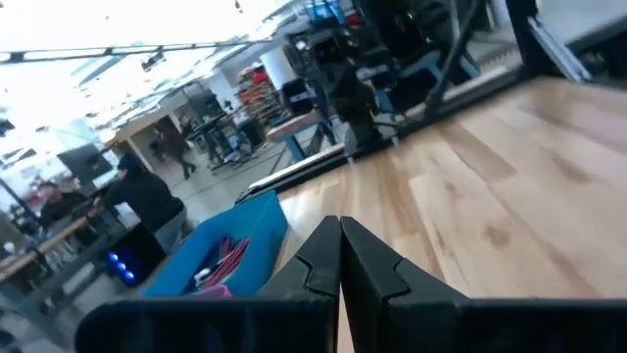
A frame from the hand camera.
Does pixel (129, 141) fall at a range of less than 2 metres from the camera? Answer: No
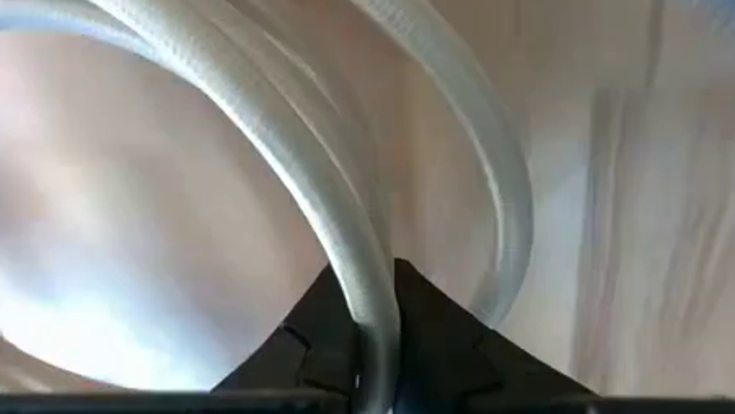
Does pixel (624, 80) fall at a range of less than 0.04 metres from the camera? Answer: No
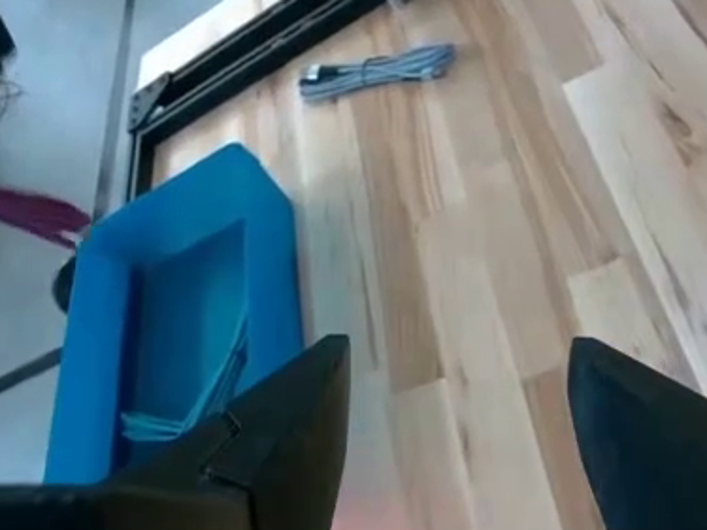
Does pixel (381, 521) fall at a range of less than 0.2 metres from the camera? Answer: No
